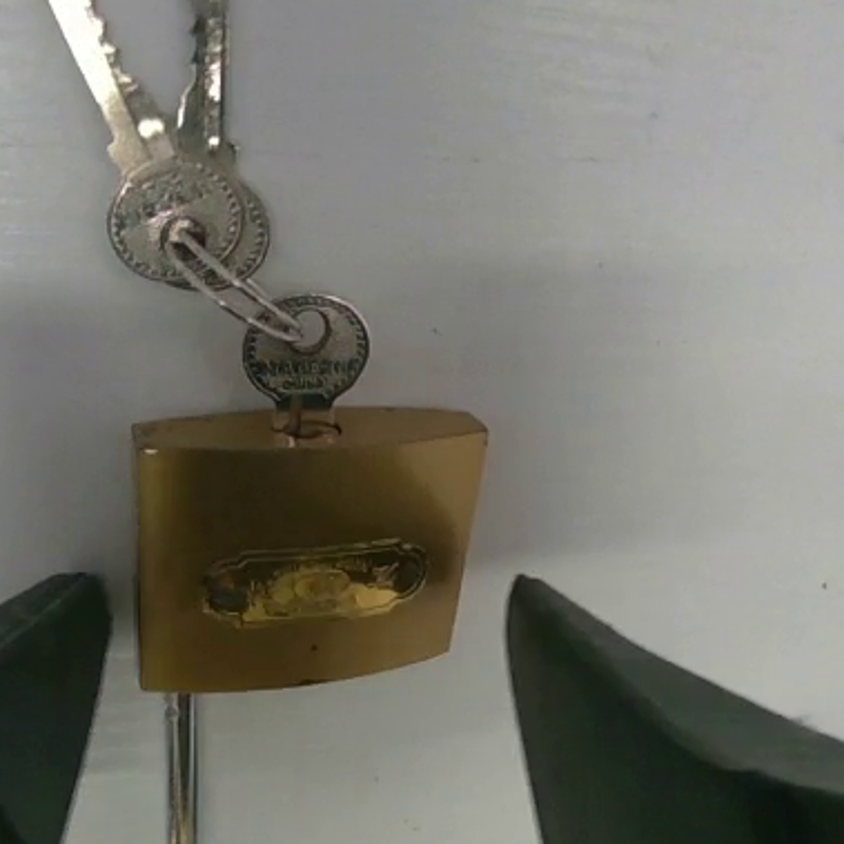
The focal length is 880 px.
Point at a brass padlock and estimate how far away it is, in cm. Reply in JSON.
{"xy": [301, 560], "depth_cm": 13.6}
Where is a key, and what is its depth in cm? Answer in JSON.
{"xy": [168, 188], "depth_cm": 12.3}
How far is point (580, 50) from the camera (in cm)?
12.6
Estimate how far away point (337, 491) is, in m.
0.133
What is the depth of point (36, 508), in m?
0.142
